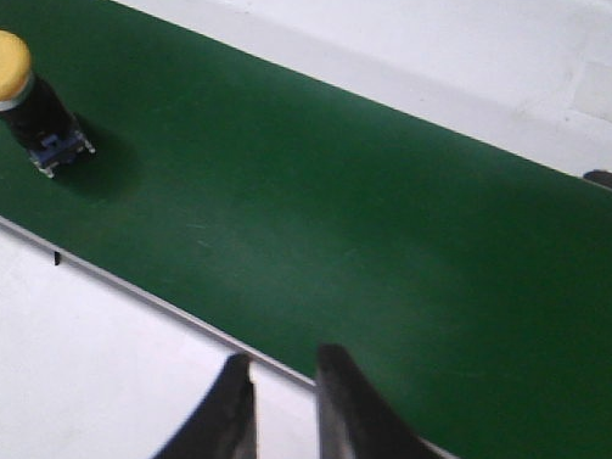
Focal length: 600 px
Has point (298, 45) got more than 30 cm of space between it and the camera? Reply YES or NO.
YES
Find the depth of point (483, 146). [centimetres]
Depth: 31.2 cm.
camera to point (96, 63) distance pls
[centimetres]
It's 34.9 cm away.
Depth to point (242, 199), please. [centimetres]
Estimated at 31.1 cm.
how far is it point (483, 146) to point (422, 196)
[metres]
About 0.042 m, straight-line.
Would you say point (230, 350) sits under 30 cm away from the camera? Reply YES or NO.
NO
